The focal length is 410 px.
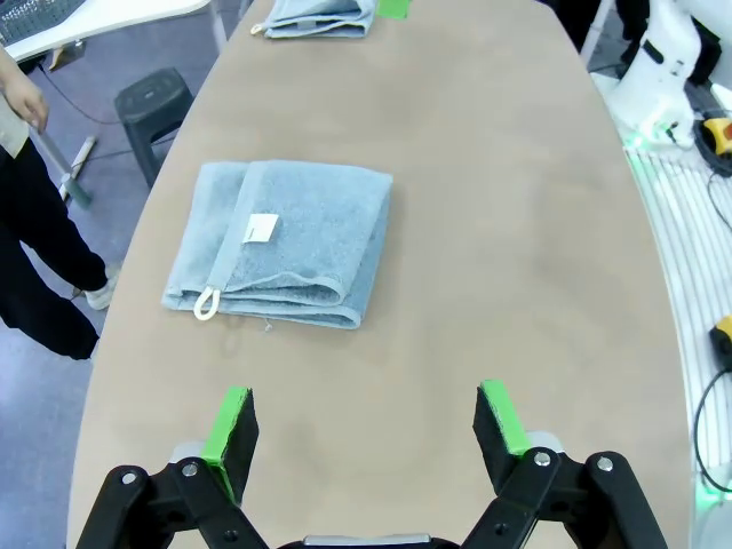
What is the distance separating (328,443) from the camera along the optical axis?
319 mm

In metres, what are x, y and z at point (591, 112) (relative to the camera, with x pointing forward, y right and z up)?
(0.506, 0.331, 0.247)

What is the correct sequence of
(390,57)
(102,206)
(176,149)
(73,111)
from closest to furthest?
1. (176,149)
2. (390,57)
3. (102,206)
4. (73,111)

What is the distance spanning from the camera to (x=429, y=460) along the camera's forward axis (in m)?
0.31

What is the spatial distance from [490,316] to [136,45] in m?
2.98

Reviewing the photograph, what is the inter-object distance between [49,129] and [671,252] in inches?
112.44

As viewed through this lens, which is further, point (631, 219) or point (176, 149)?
point (176, 149)

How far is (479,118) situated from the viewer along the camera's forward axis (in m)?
0.49

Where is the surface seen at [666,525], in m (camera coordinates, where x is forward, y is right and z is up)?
(0.267, 0.286, -0.231)

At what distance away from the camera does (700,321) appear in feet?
1.66

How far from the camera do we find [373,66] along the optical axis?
535 mm

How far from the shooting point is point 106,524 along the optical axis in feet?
0.21

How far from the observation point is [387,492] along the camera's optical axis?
11.82 inches

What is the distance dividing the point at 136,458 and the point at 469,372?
0.30 meters

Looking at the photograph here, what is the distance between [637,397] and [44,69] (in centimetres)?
383.5

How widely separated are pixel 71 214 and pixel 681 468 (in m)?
2.15

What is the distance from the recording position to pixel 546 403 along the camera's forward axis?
0.33m

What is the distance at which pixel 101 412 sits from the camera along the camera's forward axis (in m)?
0.32

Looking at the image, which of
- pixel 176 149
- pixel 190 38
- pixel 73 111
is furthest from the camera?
pixel 190 38

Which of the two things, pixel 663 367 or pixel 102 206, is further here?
pixel 102 206

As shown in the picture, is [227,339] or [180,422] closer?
[180,422]

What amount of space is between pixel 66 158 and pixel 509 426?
2394mm

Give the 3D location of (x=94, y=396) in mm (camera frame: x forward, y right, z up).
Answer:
(331, -260, -110)
